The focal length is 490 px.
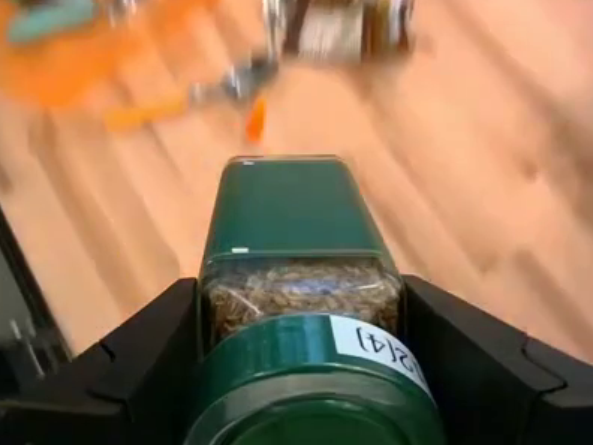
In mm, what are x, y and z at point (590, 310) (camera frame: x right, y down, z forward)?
(235, 71, 407)

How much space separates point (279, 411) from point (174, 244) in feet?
1.34

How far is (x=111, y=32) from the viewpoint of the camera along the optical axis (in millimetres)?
507

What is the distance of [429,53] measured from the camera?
45.7 centimetres

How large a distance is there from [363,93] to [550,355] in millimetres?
413

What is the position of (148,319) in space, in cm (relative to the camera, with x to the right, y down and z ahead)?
(-2.5, 1.6, 8.1)

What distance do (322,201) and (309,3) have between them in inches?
16.18

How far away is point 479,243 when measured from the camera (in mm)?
427

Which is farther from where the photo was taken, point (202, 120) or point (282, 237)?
point (202, 120)

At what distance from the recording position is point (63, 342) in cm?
46.2

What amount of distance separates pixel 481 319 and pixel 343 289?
24 millimetres

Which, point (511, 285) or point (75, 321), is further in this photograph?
point (75, 321)

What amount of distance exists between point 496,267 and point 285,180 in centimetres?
33.4

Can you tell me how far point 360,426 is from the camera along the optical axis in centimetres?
7.4

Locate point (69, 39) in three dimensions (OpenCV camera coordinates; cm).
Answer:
(-24.7, -19.9, 51.4)

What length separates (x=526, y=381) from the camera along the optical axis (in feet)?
0.21

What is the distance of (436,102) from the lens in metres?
0.45

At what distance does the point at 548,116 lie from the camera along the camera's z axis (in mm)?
434

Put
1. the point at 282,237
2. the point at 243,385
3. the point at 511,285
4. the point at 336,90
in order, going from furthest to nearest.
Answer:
the point at 336,90, the point at 511,285, the point at 282,237, the point at 243,385

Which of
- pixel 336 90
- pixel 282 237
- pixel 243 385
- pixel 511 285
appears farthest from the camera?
pixel 336 90

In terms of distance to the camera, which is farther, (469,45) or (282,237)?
(469,45)

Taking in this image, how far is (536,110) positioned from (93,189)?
422mm

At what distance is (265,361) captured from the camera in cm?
7.4
